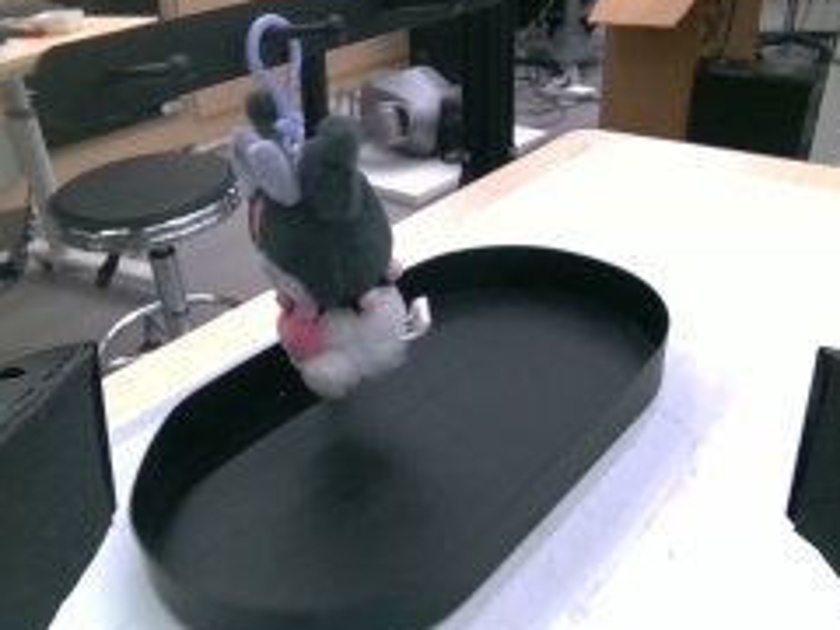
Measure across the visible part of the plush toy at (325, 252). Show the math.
Real size ≈ 12.8 cm
Edges: (264, 92), (373, 376)
Apparent size = sqrt((373 - 264)^2 + (376 - 92)^2) = 304 px
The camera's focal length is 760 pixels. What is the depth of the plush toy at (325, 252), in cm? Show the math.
Distance from the camera = focal length * real size / apparent size = 760 * 12.8 / 304 = 32.0 cm
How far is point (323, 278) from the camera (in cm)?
30.9
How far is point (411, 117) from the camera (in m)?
2.343
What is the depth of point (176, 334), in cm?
145.9
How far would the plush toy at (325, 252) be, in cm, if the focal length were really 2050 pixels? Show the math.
Distance from the camera = focal length * real size / apparent size = 2050 * 12.8 / 304 = 86.3 cm
